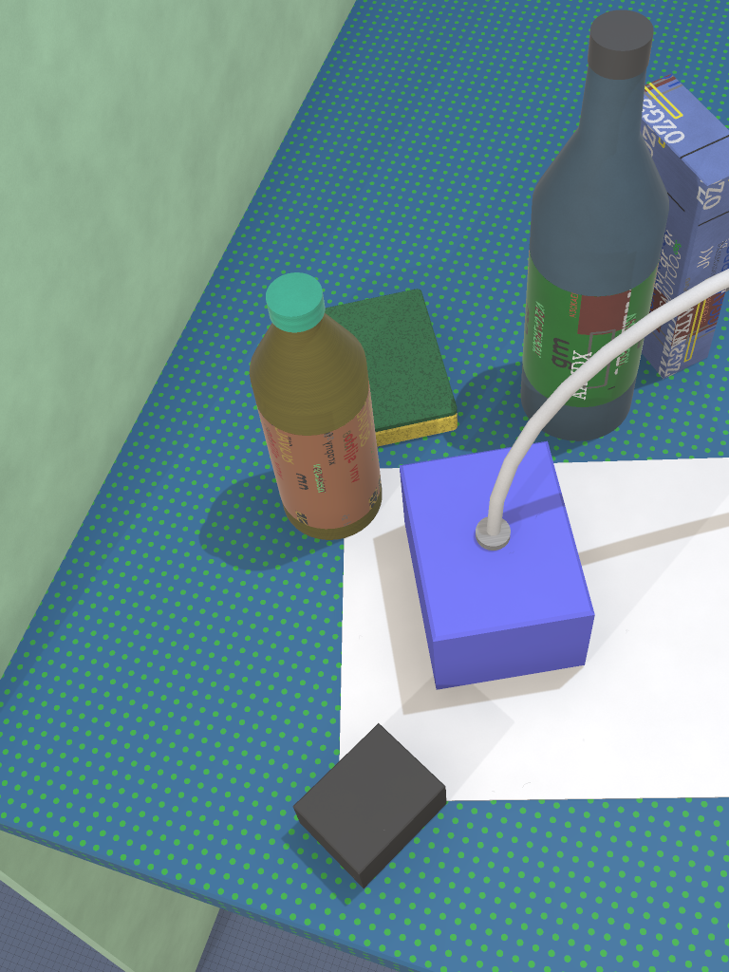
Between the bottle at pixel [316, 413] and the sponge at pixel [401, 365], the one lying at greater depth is the sponge.
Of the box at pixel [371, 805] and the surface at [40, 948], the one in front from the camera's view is the box at pixel [371, 805].
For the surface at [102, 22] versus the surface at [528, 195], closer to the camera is the surface at [102, 22].
